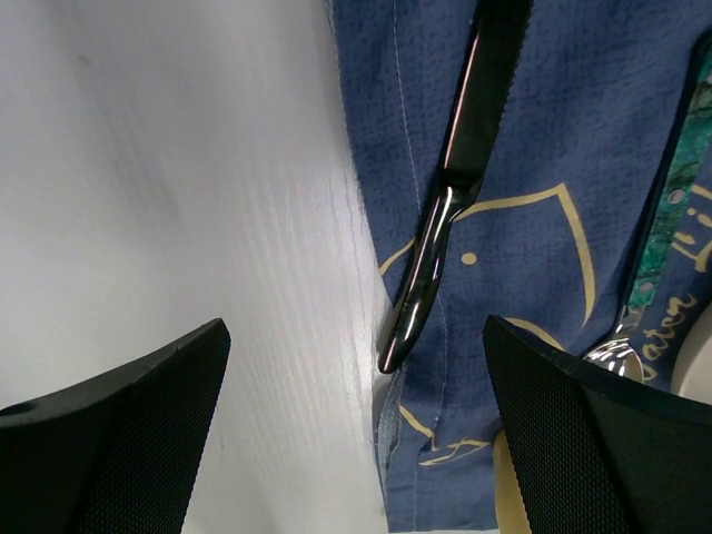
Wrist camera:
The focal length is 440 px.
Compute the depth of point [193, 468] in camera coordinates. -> Estimated at 116mm.
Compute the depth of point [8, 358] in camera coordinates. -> Estimated at 213mm.
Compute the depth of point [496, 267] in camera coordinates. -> Estimated at 193mm.
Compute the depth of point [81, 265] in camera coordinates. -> Estimated at 183mm.
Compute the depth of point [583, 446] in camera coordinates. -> Estimated at 82mm.
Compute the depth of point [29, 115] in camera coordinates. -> Estimated at 145mm.
